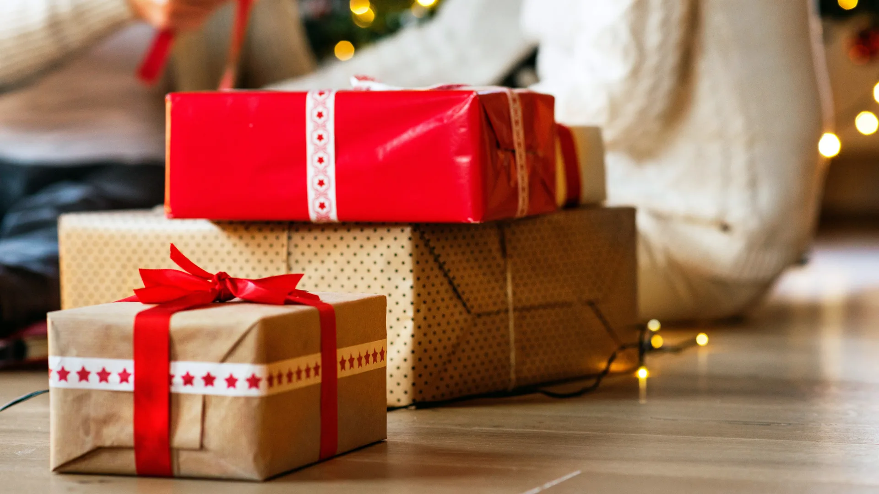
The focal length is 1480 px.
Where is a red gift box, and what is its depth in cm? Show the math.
Pixel: (360, 154)
Edges: (168, 157), (553, 154)
Span in pixels = √((553 - 168)² + (157 - 154)²) = 385 px
True span ≈ 27.6 cm
Depth = focal length · true span / span in pixels = 1480 · 27.6 / 385 = 106.1 cm
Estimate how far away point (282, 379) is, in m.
0.89
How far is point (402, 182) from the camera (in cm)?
104.4
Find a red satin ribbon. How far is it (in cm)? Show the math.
Pixel: (159, 355)
Edges: (134, 374), (331, 306)
Span in pixels = √((331 - 134)² + (374 - 306)²) = 208 px
True span ≈ 12.9 cm
Depth = focal length · true span / span in pixels = 1480 · 12.9 / 208 = 91.8 cm
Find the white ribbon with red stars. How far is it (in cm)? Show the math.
Pixel: (215, 373)
Edges: (49, 379), (384, 366)
Span in pixels = √((384 - 49)² + (379 - 366)²) = 335 px
True span ≈ 20.3 cm
Depth = focal length · true span / span in pixels = 1480 · 20.3 / 335 = 89.7 cm
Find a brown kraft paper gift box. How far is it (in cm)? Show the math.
Pixel: (416, 286)
Edges: (60, 237), (636, 316)
Span in pixels = √((636 - 60)² + (316 - 237)²) = 581 px
True span ≈ 44.8 cm
Depth = focal length · true span / span in pixels = 1480 · 44.8 / 581 = 114.1 cm
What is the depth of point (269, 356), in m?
0.88
